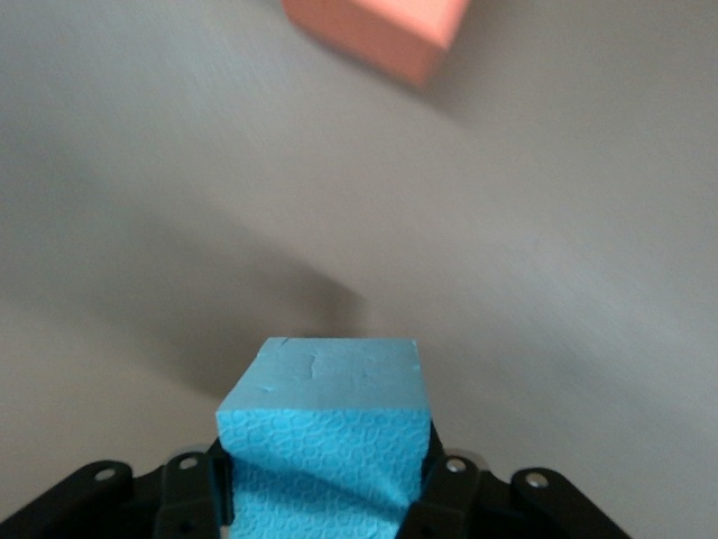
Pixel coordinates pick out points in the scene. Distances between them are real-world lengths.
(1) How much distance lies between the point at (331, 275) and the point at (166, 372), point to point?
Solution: about 3.8 inches
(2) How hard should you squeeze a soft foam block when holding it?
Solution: Gently, but firmly enough not to drop it.
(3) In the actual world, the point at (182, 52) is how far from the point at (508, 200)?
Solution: about 6.3 inches
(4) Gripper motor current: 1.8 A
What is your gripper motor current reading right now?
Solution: My gripper motor current is 1.8 A.
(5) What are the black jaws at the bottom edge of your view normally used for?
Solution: Gripping and holding objects.
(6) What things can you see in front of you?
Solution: I can see a blue block between black gripper jaws and an orange-pink block on a plain grey surface.
